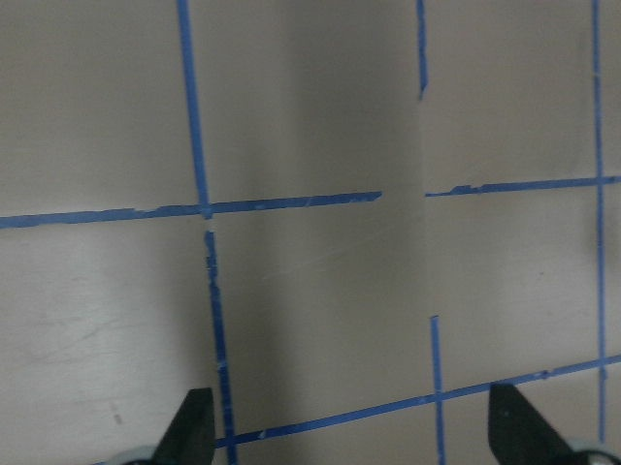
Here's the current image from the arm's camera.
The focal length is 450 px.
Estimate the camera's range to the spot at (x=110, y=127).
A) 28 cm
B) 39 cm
B)
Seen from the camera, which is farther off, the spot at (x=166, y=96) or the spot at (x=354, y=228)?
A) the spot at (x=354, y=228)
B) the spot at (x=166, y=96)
A)
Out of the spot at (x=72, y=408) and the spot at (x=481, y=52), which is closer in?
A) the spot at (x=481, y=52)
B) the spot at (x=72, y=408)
B)
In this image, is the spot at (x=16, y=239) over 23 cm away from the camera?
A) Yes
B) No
A)
